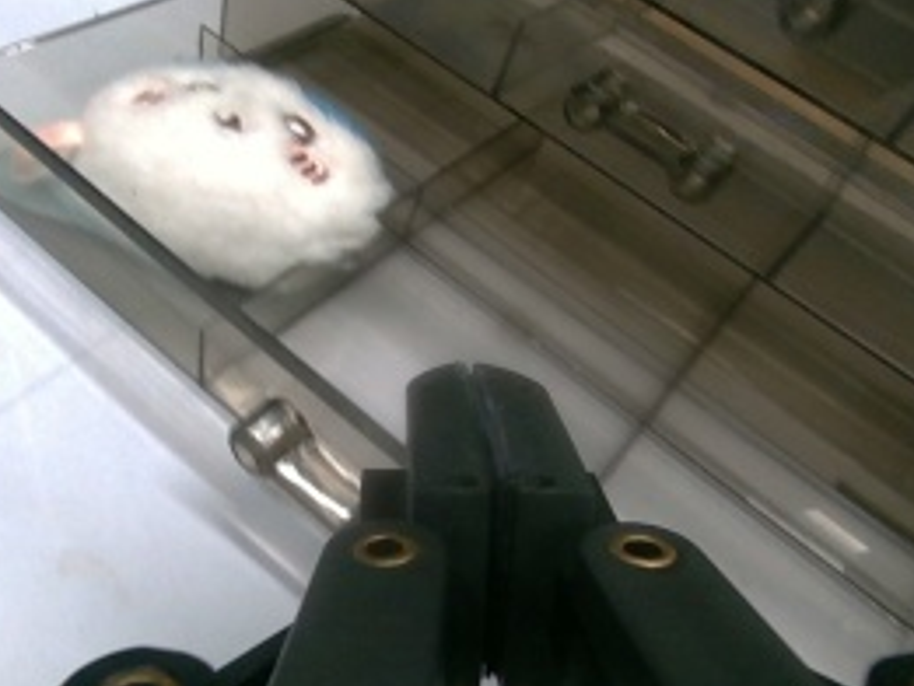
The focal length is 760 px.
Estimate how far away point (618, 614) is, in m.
0.063
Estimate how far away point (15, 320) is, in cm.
15.0
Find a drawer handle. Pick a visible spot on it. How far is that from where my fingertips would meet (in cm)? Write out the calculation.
Where the fingertips would meet: at (468, 467), depth ≈ 11.2 cm
Drawer handle: at (597, 103), depth ≈ 15.1 cm
Ahead = object depth - fingertip depth = 15.1 - 11.2 = 3.9 cm
Right of the fingertips ≈ 2.9 cm
Down from the fingertips ≈ -7.0 cm
Distance = √(ahead² + right² + down²) = √(3.9² + 2.9² + (-7.0)²) = 8.5 cm
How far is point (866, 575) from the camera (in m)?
0.169
